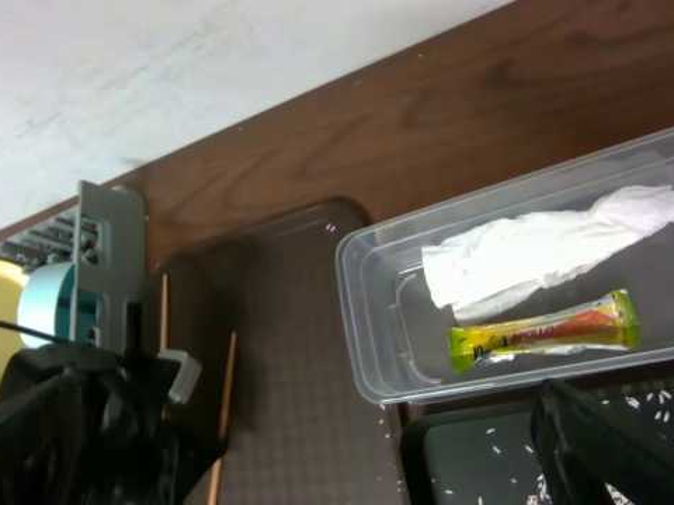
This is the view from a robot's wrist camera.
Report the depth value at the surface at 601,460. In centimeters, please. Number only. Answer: 7.7
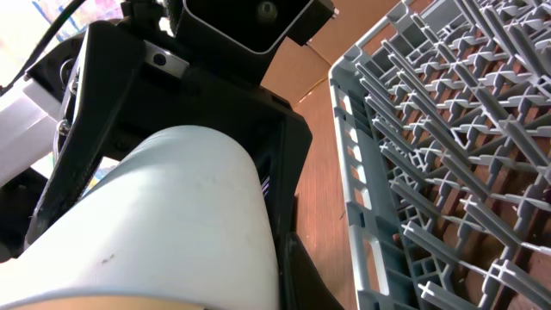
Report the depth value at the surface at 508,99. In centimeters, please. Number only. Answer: 30.7
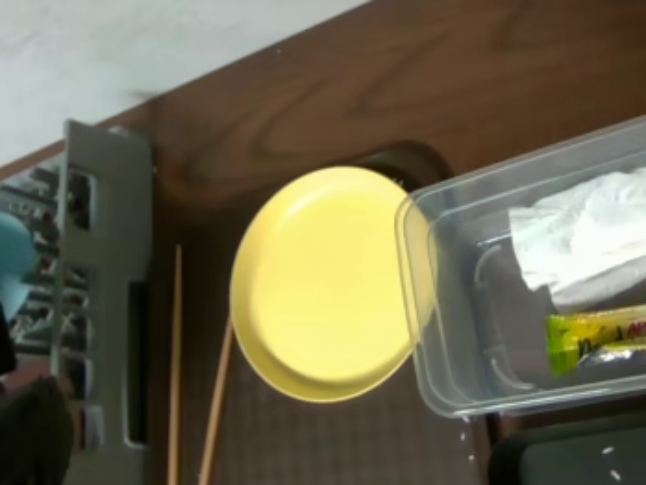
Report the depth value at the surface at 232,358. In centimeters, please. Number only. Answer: 53.0
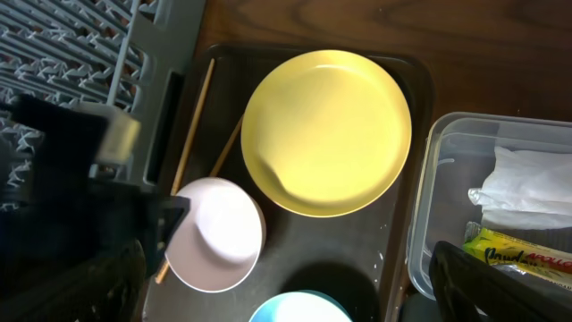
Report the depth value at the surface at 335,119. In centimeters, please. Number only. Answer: 33.4
